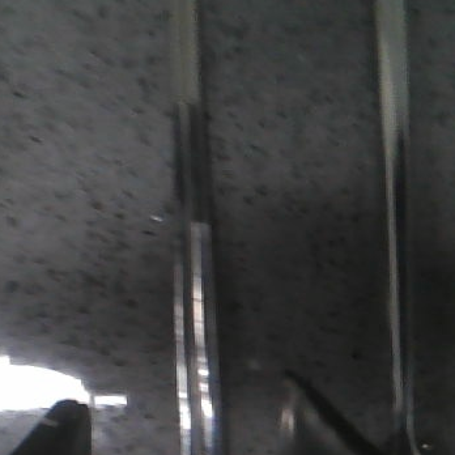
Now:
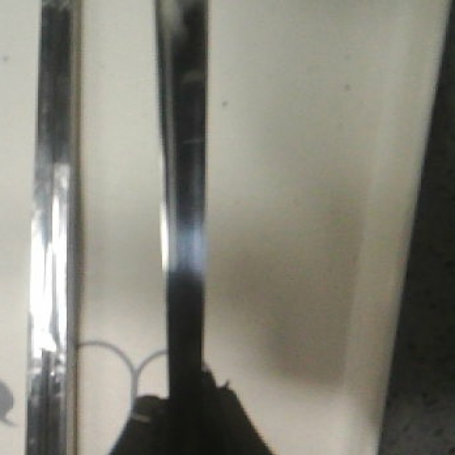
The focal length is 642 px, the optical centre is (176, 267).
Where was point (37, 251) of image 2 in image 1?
out of view
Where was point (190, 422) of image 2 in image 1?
on the gripper
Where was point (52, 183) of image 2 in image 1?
out of view
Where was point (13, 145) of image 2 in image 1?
out of view
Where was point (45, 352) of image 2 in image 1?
out of view
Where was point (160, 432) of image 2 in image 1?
on the gripper
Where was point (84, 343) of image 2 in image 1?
out of view
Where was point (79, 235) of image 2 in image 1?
out of view
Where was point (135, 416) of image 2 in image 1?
on the gripper
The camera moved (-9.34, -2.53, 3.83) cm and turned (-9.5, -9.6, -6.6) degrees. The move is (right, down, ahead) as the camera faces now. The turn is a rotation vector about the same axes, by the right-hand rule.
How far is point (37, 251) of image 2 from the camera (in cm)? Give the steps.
In image 1: out of view, so can't triangulate
Depth ≈ 16.9 cm
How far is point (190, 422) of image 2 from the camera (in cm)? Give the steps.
In image 1: it moves with the camera, so can't triangulate
Depth ≈ 10.6 cm
